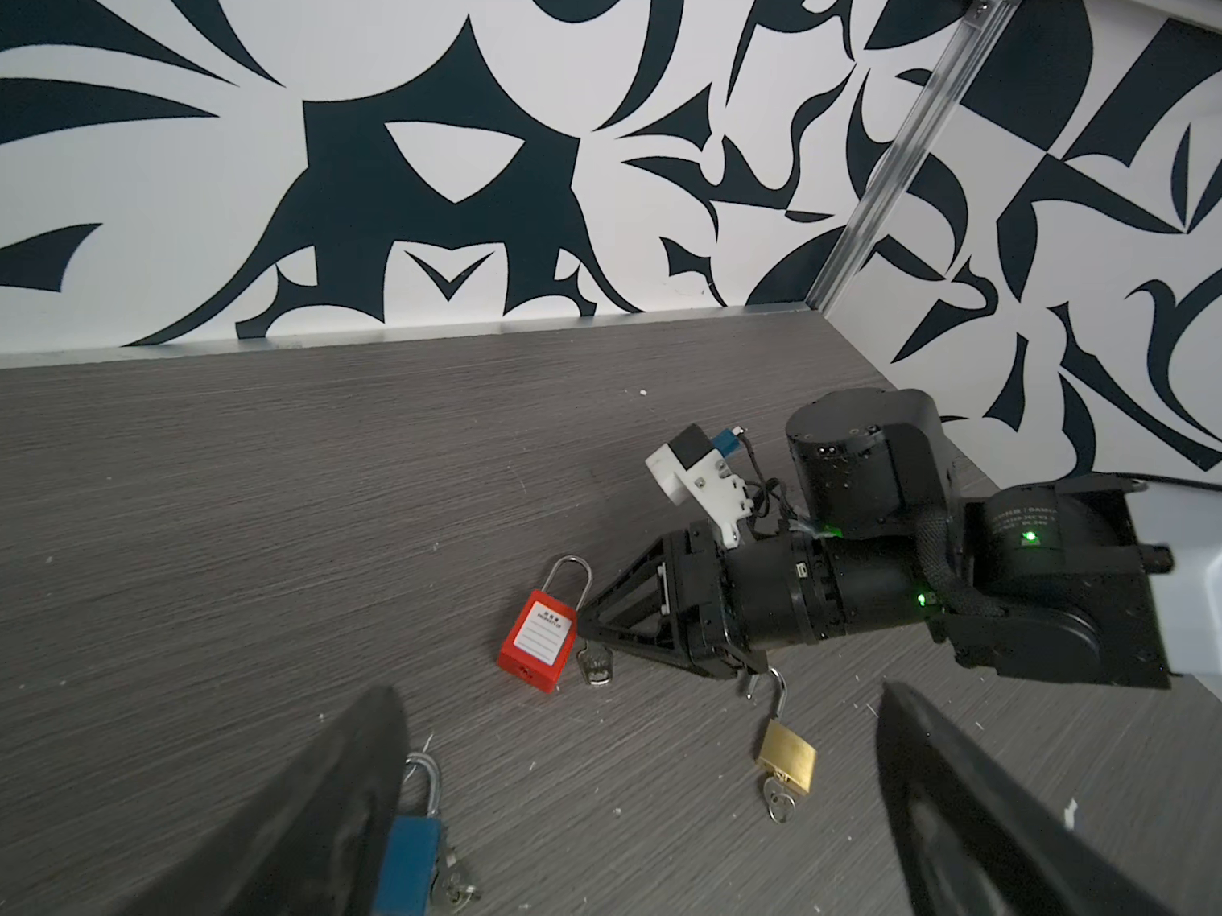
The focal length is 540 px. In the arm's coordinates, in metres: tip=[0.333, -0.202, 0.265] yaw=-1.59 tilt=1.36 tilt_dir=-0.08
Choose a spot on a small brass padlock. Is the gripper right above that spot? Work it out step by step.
Small brass padlock: at (789, 757)
Spot straight below the gripper: below the image
Error right in the image ≈ 0.179 m
Error up in the image ≈ 0.096 m
Image right, in the arm's axes = (cos(yaw), sin(yaw)) = (cos(-1.59), sin(-1.59)) = (-0.019, -1.000)
Image up, in the arm's axes = (-sin(yaw), cos(yaw)) = (1.000, -0.019)
Move = error right × image right + error up × image up = 0.179 × (-0.019, -1.000) + 0.096 × (1.000, -0.019) = (0.093, -0.181) m
Target = tip + move = (0.333, -0.202) + (0.093, -0.181) = (0.426, -0.383) m
Distance to move = √(0.093² + (-0.181)²) = 0.203 m
Lined up (within 0.02 m)? 0.203 ≥ 0.02, so no
